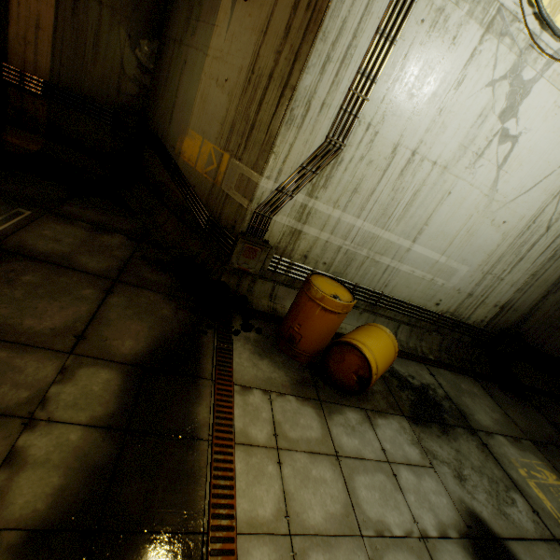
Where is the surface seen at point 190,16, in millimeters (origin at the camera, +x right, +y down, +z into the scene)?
(-1611, -4759, 5489)

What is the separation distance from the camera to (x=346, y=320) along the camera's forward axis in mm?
6082

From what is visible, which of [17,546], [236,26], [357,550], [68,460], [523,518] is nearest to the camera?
[17,546]

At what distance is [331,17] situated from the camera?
3729 mm

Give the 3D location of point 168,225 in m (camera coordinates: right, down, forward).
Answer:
(-2.32, -1.13, 6.23)

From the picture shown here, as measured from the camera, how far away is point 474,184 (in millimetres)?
5115

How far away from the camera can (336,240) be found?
526 centimetres

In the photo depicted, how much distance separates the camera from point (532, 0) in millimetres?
3958

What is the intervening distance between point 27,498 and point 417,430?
4.48m

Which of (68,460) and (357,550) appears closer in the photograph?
(68,460)

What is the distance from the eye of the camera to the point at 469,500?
12.0 feet

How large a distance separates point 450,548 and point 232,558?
7.69 ft

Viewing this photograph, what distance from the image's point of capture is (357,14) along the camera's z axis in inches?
148

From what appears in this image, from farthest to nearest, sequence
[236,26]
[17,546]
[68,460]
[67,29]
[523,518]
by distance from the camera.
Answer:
1. [67,29]
2. [236,26]
3. [523,518]
4. [68,460]
5. [17,546]

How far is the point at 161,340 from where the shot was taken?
3725 millimetres

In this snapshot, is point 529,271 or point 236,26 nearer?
point 236,26

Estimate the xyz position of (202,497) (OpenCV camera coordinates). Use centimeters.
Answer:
(-65, 182, 245)

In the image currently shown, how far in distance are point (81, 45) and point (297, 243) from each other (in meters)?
6.01

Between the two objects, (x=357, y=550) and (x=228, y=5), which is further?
(x=228, y=5)

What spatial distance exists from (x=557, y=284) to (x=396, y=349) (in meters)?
4.65

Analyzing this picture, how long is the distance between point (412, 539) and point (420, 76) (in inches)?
219

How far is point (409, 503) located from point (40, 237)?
19.6ft

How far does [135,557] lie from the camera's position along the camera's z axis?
1.97 metres
